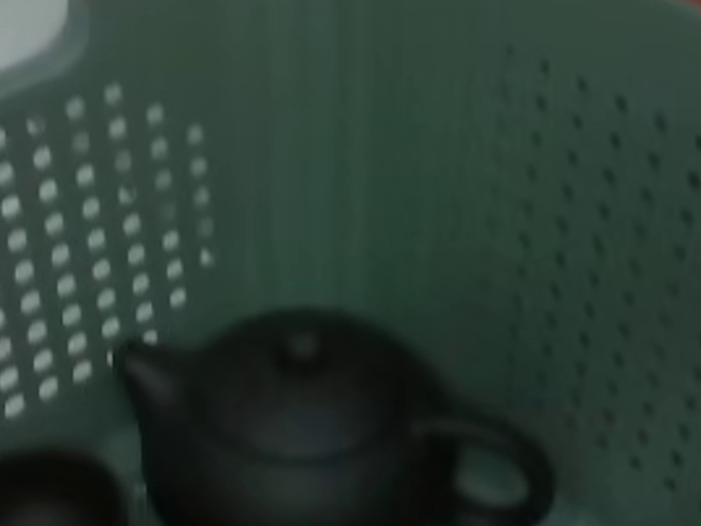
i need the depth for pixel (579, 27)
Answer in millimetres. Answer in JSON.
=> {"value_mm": 342}
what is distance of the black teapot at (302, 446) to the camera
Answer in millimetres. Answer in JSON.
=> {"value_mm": 401}
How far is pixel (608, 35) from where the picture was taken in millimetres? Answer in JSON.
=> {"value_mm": 337}
